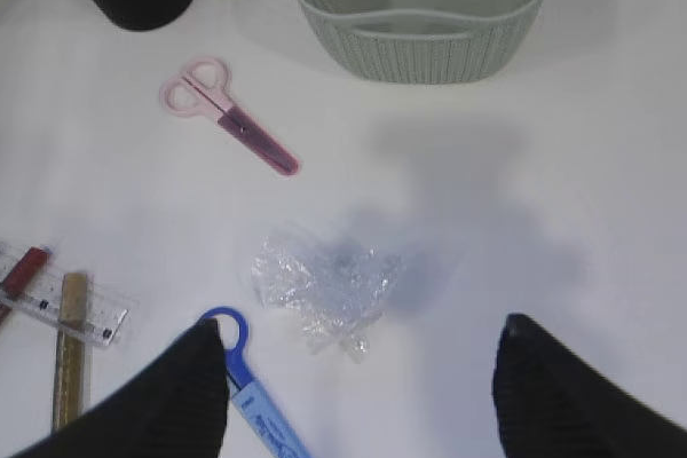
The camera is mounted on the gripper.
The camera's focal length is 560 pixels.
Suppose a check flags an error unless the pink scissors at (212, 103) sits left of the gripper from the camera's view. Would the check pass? Yes.
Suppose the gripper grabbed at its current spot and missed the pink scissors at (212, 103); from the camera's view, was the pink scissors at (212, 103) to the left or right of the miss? Left.
